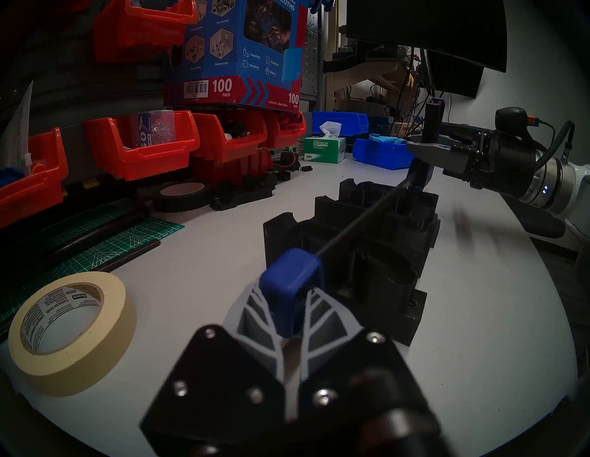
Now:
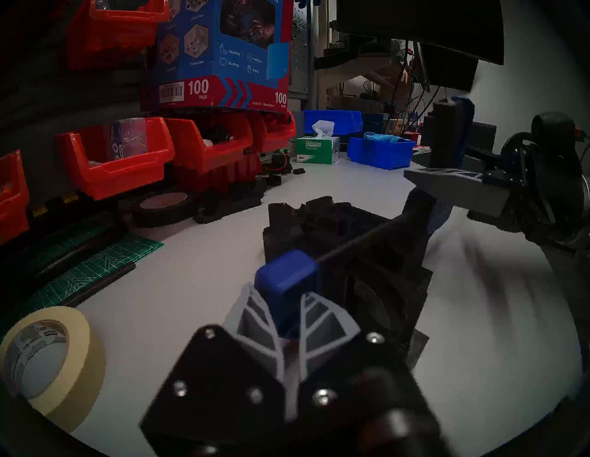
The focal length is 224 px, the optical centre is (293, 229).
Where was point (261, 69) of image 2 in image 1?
[277, 72]
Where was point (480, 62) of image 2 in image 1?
[485, 70]
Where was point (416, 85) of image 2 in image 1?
[421, 90]
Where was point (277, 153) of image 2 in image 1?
[286, 151]
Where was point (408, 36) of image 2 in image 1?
[414, 43]
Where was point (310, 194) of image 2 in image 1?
[316, 189]
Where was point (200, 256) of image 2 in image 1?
[219, 236]
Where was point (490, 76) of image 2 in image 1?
[494, 84]
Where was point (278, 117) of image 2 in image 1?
[290, 116]
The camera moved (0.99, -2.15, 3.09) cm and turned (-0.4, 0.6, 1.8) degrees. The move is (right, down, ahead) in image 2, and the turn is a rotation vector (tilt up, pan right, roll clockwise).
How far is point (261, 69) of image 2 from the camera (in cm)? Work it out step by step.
Same point in image 1: (277, 72)
Lens distortion: too large to triangulate
Depth by eye ≈ 30.4 cm
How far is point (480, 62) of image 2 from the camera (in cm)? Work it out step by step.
Same point in image 1: (485, 70)
Lens distortion: too large to triangulate
Depth by eye ≈ 159.2 cm
